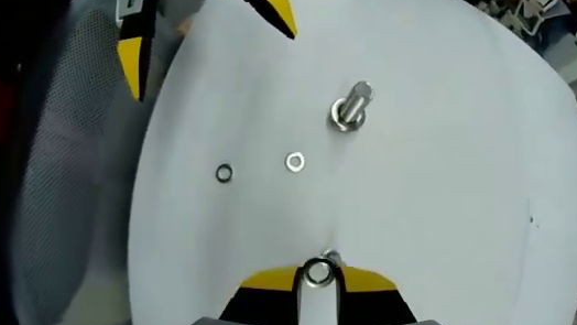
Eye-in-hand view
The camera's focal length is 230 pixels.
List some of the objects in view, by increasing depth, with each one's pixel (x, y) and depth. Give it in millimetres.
silver metal bolt: [347, 114]; 214 mm
dark metal ring: [224, 172]; 221 mm
silver metal washer: [335, 118]; 227 mm
silver metal washer: [295, 161]; 231 mm

